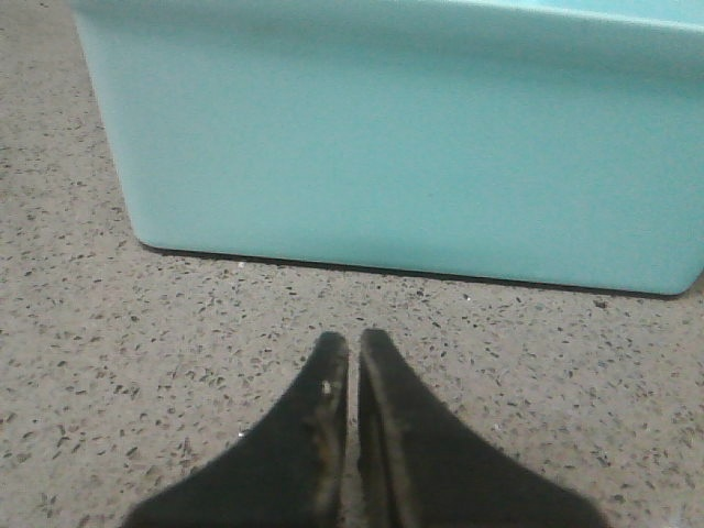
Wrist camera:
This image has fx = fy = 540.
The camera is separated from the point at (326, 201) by 19.0 centimetres.
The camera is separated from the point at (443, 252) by 20.5 centimetres.
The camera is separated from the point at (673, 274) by 20.8 centimetres.
